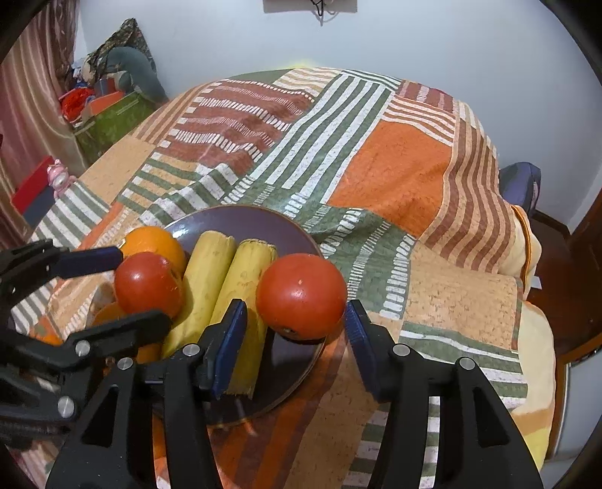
which farther the spot at [240, 296] vs the spot at [410, 222] = spot at [410, 222]
camera range to the spot at [234, 318] (centimeters) = 9.8
true distance the spot at [410, 222] to the spot at [300, 85] (centimeters) = 28.6
closer to camera (the spot at [349, 379] vs the spot at [300, 85]) = spot at [349, 379]
line length the spot at [402, 106] to the spot at [370, 119] (centimeters) = 8.2
distance camera to the spot at [402, 106] (centimeters) = 29.6
the spot at [370, 119] z-depth (centimeters) = 28.5
the spot at [349, 379] → the spot at [234, 318] length (centimeters) = 8.1
